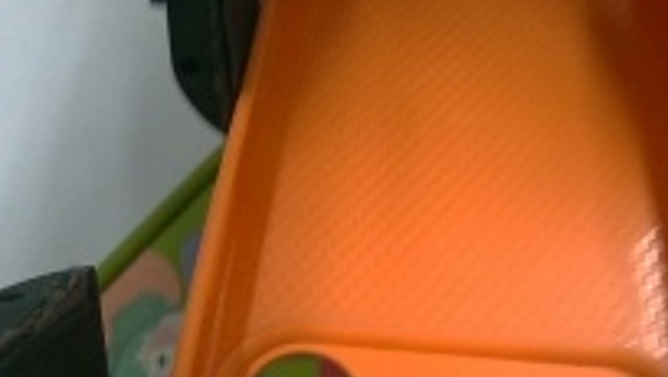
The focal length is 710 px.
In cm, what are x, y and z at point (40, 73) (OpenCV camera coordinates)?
(-9.1, -3.5, 23.4)

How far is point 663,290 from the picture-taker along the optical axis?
90 mm

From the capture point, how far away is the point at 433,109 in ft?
0.363

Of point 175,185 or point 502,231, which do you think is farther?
point 175,185

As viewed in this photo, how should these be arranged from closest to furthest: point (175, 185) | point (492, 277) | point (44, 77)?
point (492, 277), point (175, 185), point (44, 77)

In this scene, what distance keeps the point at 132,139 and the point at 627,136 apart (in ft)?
0.506

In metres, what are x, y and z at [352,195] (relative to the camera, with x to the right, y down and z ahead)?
(0.003, 0.001, 0.101)

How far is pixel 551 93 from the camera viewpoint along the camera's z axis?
0.113 metres

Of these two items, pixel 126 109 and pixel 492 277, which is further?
pixel 126 109

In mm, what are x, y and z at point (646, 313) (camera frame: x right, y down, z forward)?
(41, 16, 89)

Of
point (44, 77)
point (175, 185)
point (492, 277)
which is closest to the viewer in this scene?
point (492, 277)

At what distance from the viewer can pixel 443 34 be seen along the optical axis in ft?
0.396

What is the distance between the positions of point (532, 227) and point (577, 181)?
0.011 m

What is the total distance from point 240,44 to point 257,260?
0.097 ft

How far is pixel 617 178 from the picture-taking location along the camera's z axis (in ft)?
0.332

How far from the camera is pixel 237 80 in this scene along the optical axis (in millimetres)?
100

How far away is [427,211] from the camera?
0.328 feet

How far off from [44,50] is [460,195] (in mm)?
181

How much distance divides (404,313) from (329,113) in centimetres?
3.4

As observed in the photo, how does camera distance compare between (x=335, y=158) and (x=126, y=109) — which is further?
(x=126, y=109)

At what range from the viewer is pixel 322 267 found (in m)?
0.096

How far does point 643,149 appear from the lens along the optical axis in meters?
0.103

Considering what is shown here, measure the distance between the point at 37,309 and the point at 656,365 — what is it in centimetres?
7.7
